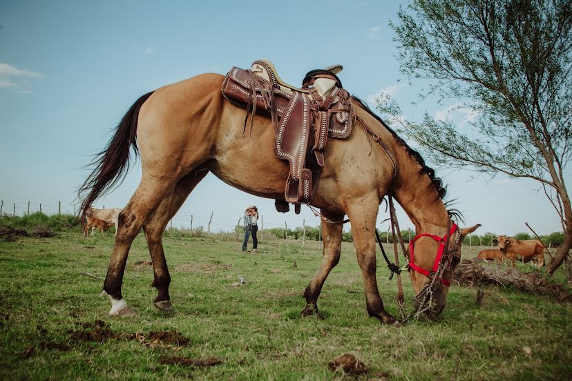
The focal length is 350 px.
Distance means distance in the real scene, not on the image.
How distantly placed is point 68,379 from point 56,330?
1326mm

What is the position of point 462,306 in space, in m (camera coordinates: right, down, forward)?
(2.97, 1.95, 5.93)

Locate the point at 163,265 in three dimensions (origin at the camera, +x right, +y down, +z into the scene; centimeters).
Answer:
(-163, 100, 472)

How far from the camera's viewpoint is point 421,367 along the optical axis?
9.07 ft

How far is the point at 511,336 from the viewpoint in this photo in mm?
3809

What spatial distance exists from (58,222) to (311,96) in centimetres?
2329

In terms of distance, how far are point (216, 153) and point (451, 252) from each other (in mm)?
3411

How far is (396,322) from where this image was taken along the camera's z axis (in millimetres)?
4271

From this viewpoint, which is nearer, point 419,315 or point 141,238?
point 419,315

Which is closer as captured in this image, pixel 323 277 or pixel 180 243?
pixel 323 277

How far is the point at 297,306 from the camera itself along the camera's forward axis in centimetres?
549

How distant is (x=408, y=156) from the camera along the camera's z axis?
5.22m

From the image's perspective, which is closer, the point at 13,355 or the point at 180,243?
the point at 13,355

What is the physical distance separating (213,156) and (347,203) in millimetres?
1810

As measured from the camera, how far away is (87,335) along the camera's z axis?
3.18 meters

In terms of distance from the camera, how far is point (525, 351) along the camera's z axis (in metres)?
3.15

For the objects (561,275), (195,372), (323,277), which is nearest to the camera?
(195,372)

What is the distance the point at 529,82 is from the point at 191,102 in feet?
27.1

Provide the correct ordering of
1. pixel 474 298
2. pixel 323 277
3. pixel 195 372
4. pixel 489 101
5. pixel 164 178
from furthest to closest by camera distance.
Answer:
1. pixel 489 101
2. pixel 474 298
3. pixel 323 277
4. pixel 164 178
5. pixel 195 372

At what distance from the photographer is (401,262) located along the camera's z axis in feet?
71.6

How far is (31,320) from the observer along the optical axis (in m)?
3.59

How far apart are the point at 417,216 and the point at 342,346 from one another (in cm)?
244

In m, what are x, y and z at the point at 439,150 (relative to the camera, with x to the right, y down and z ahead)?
(4.15, -1.08, 9.58)
